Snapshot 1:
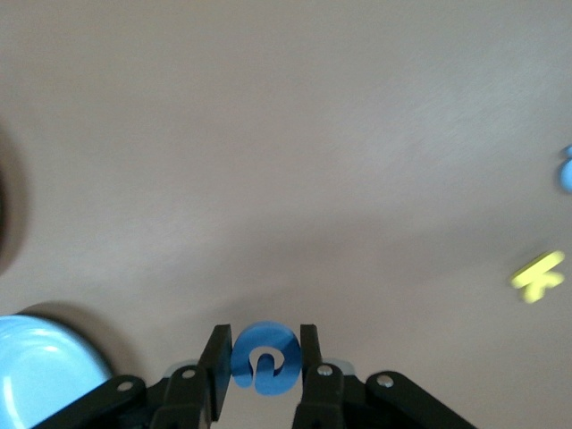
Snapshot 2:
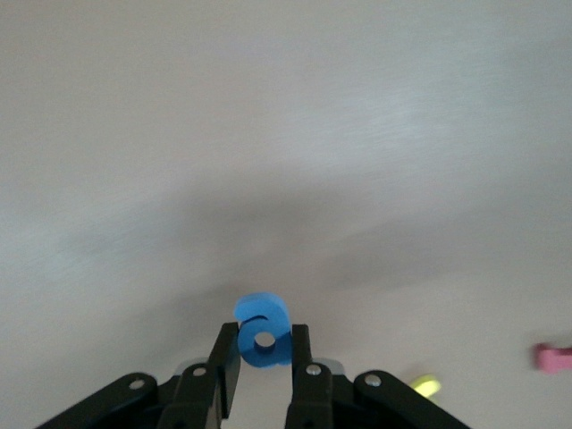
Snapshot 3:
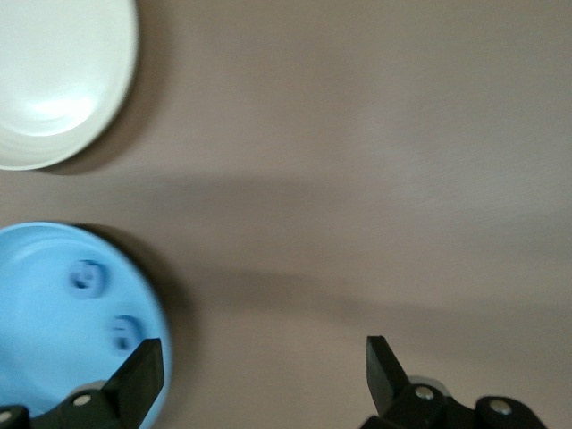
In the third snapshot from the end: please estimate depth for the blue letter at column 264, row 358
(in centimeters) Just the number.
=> 14.9
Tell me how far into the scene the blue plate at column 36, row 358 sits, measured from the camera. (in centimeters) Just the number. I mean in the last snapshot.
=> 29.6
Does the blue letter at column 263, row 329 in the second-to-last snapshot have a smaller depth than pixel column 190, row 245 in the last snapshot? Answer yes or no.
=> Yes
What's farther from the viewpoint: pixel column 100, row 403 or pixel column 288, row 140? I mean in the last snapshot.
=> pixel column 288, row 140
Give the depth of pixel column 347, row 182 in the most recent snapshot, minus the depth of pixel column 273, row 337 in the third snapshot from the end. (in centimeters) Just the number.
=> 10.2
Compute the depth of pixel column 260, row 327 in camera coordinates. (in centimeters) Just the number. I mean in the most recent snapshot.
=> 26.6
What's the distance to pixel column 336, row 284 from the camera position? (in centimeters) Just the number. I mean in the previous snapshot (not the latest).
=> 21.5
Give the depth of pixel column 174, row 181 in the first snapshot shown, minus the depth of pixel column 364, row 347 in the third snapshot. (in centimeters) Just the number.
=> 3.8
